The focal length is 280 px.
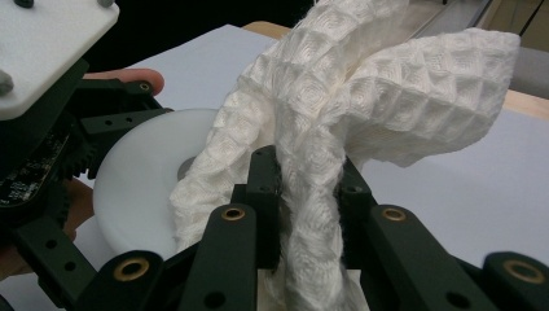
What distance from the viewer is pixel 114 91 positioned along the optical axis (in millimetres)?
143

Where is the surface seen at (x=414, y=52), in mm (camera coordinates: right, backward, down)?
(43, -85, -31)

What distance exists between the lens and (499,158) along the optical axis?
0.949 feet

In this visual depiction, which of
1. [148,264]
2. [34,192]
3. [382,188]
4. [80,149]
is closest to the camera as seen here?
[148,264]

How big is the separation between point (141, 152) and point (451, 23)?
9.398 feet

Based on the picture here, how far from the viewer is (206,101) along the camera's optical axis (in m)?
0.379

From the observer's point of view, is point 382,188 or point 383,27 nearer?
point 383,27

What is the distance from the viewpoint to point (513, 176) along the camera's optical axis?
0.889ft

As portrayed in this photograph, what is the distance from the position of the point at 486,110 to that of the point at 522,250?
0.674ft

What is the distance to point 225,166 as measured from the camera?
9.8 cm

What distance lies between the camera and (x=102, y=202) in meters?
0.121

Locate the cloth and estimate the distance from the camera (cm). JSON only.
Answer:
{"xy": [363, 97], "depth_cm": 8.2}

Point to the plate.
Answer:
[135,188]

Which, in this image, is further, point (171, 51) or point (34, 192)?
point (171, 51)

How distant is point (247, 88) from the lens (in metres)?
0.114

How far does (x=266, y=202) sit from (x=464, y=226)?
232mm

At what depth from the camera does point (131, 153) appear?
134mm

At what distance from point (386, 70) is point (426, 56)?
0.045 ft

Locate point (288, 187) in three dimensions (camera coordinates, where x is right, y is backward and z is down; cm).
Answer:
(0.4, -8.6, 1.0)
